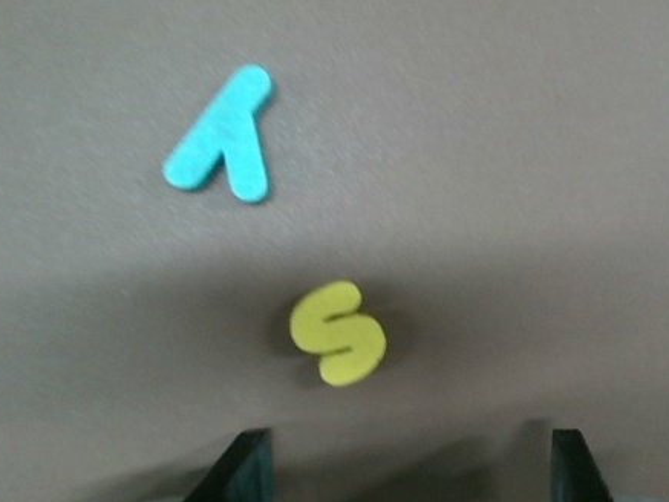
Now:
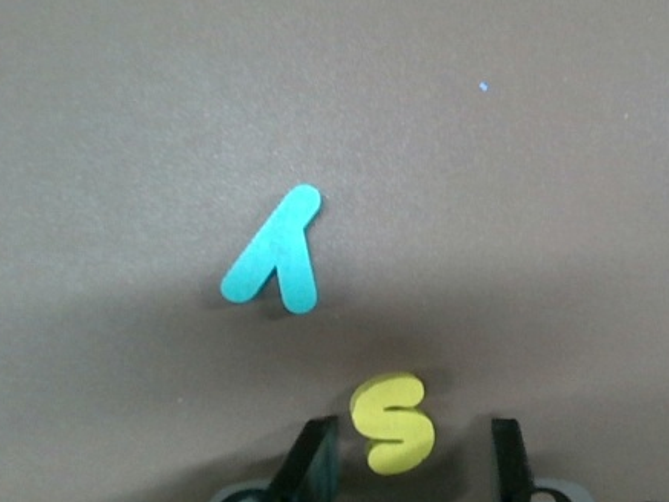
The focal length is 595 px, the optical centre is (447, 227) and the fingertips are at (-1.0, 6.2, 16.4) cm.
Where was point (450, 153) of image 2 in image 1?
[413, 45]
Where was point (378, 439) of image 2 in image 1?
[325, 352]
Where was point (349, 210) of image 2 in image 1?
[302, 98]
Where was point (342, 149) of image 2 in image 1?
[294, 33]
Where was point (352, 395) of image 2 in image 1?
[291, 312]
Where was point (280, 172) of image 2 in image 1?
[227, 54]
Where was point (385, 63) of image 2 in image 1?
out of view
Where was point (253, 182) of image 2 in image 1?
[197, 64]
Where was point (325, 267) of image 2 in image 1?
[276, 154]
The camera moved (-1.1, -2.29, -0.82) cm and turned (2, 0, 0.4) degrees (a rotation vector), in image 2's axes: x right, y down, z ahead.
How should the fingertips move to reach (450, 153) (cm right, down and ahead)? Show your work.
In image 1: (413, 45)
Lens distortion: small
With the camera's turn undone = (413, 45) rotated by (-2, 0, -0.4) degrees = (412, 68)
Parallax in y = 68 - 153 = -85 px
Pixels from centre = 68 - 227 = -159 px
Depth = (focal length · move down - pixels from centre · move ahead) / parallax = (595 · (-2.29) - (-159) · (-0.82)) / (-85) = (-1362.55 - 130.38) / (-85) = -1492.93 / (-85) = 17.6 cm
Right of the camera = (x - centre x) · depth / focal length = (450 - 447) · 17.6 / 595 = 0.1 cm
Down from the camera = (y - centre y) · depth / focal length = (153 - 227) · 17.6 / 595 = -2.2 cm
From the fingertips = (right, down, depth) - fingertips = (0.1, -2.2, 17.6) - (-1.0, 6.2, 16.4) = (1.1, -8.4, 1.2) cm
Would the fingertips close on that exact spot? no
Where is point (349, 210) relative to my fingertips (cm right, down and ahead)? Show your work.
In image 1: (302, 98)
Lens distortion: small
With the camera's turn undone = (302, 98) rotated by (-2, 0, -0.4) degrees = (302, 121)
Parallax in y = 121 - 210 = -89 px
Pixels from centre = 121 - 227 = -106 px
Depth = (focal length · move down - pixels from centre · move ahead) / parallax = (595 · (-2.29) - (-106) · (-0.82)) / (-89) = (-1362.55 - 86.92) / (-89) = -1449.47 / (-89) = 16.3 cm
Right of the camera = (x - centre x) · depth / focal length = (349 - 447) · 16.3 / 595 = -2.7 cm
Down from the camera = (y - centre y) · depth / focal length = (210 - 227) · 16.3 / 595 = -0.5 cm
From the fingertips = (right, down, depth) - fingertips = (-2.7, -0.5, 16.3) - (-1.0, 6.2, 16.4) = (-1.7, -6.7, -0.1) cm
Would the fingertips close on that exact spot? no
